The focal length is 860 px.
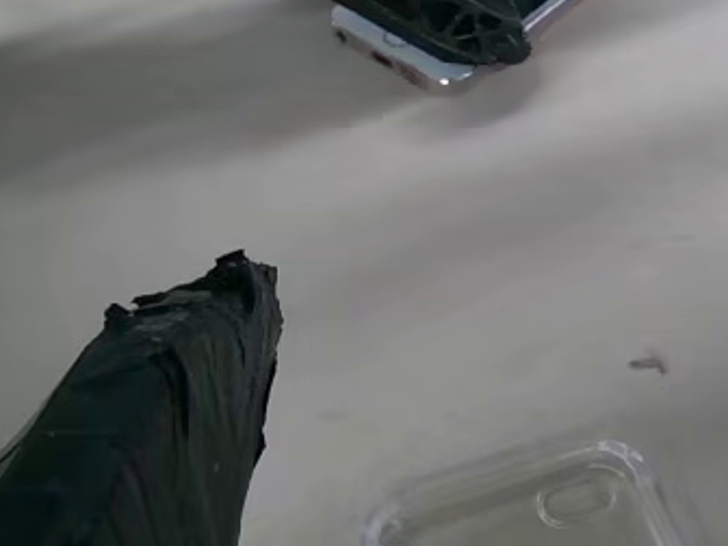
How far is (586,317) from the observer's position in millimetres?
201

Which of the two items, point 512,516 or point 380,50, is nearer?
point 512,516

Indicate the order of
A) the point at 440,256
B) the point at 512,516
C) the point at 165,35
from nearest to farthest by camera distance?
1. the point at 512,516
2. the point at 440,256
3. the point at 165,35

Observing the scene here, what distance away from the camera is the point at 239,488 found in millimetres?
90

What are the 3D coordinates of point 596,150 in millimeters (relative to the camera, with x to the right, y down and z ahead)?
(66, -35, 235)

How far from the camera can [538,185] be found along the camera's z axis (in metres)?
0.230

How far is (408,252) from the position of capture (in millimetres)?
222

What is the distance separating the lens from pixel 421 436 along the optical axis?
0.188 metres

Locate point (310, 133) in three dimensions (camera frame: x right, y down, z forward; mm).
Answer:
(-15, -41, 254)

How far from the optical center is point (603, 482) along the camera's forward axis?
17.3cm

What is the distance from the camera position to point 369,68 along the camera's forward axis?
0.882ft

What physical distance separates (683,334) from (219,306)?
0.455 ft

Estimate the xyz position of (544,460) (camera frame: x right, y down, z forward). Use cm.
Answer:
(3.8, 3.9, 17.9)

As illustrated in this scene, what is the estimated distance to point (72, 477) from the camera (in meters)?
0.063

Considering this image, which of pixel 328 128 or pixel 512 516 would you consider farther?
pixel 328 128

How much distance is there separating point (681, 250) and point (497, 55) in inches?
3.37

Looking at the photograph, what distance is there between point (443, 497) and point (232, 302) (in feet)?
0.336

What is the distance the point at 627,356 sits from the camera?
192 mm

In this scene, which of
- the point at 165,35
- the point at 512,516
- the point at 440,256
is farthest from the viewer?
the point at 165,35

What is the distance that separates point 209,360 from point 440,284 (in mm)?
137

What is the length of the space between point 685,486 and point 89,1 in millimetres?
255

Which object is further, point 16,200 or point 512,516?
point 16,200

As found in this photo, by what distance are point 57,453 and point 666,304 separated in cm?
16.4
